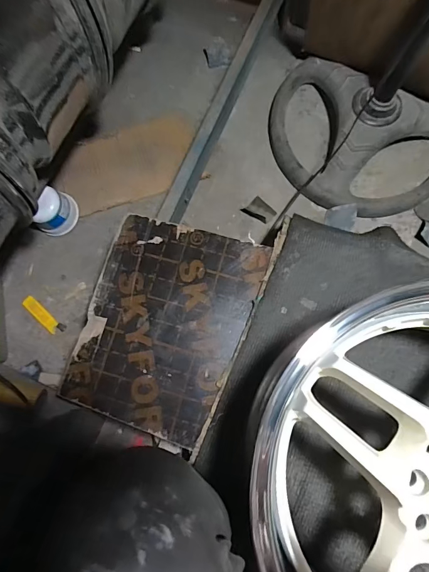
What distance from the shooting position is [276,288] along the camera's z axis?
542mm

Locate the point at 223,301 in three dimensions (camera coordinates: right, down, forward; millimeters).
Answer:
(14, 24, 556)

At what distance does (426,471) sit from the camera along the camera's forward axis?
33.8 cm

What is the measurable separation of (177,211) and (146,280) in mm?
151

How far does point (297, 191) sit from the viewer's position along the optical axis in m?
0.778

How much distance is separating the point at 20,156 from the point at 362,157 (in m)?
0.625

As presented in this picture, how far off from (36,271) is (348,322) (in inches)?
25.40

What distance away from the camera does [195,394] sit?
521 mm

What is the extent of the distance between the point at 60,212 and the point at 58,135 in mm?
210

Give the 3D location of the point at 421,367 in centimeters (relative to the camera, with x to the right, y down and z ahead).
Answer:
(29.1, 11.4, 50.7)

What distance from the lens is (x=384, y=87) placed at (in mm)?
695

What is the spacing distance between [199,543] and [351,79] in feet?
2.854

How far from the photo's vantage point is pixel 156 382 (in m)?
0.532

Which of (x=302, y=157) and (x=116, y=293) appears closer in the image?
(x=116, y=293)

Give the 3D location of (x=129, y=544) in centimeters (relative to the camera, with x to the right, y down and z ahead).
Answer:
(-4.4, 13.3, 18.5)

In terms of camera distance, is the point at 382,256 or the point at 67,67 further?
the point at 382,256

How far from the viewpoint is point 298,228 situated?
0.592 m

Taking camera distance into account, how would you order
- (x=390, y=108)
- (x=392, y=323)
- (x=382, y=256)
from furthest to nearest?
(x=390, y=108), (x=382, y=256), (x=392, y=323)

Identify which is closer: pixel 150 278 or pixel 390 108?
pixel 150 278

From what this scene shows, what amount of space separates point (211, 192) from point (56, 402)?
1.662 feet

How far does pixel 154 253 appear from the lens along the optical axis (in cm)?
57.9

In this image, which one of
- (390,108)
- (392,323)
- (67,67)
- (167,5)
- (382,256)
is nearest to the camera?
(392,323)

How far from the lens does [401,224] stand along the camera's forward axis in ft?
2.505
